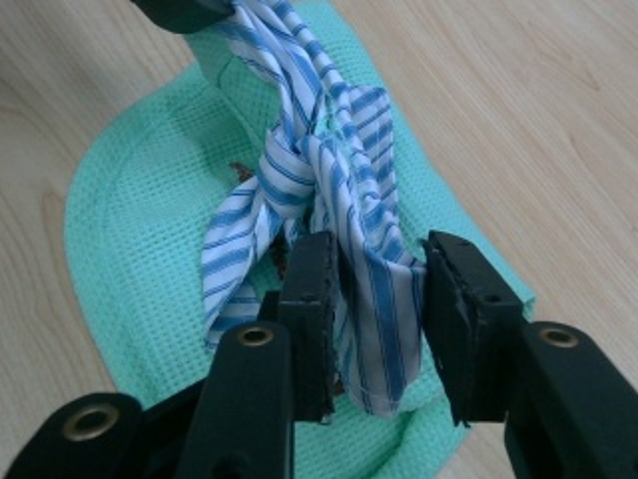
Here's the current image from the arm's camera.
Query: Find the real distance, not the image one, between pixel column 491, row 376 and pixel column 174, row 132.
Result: approximately 0.150 meters
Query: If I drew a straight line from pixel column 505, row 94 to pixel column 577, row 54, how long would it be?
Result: approximately 0.075 meters
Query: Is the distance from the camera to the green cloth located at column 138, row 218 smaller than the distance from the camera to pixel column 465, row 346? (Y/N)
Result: N
